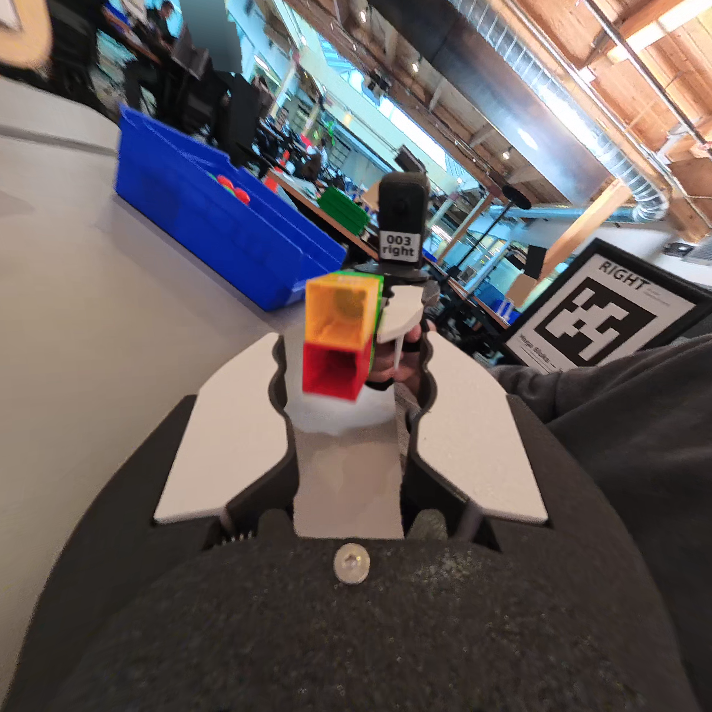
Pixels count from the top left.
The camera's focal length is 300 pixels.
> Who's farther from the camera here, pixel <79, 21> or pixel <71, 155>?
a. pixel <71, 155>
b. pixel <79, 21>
b. pixel <79, 21>
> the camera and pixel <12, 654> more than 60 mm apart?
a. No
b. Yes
b. Yes
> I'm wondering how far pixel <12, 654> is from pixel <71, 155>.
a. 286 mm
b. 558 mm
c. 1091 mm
b. 558 mm
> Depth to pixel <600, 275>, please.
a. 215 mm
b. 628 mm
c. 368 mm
b. 628 mm
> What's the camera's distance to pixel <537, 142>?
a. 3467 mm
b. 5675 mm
a. 3467 mm
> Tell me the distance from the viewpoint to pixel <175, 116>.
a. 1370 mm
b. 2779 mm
b. 2779 mm
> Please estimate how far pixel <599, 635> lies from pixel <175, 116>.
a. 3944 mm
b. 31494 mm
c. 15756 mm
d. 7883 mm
a. 3944 mm
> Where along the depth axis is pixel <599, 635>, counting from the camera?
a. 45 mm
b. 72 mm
a. 45 mm
